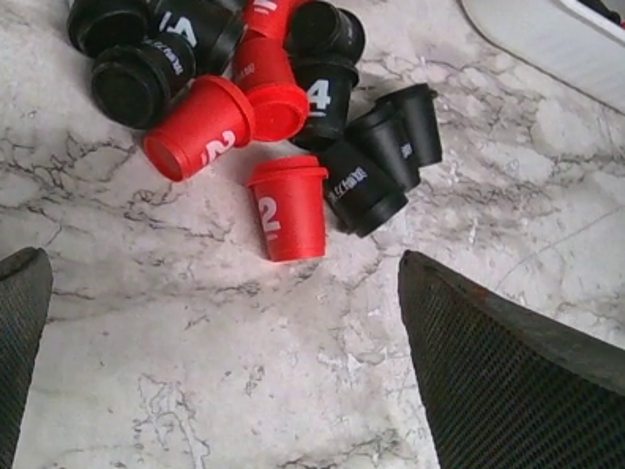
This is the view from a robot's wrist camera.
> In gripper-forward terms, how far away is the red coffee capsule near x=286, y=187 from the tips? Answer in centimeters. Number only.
8.7
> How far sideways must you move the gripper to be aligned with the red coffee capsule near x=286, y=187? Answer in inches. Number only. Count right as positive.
+1.2
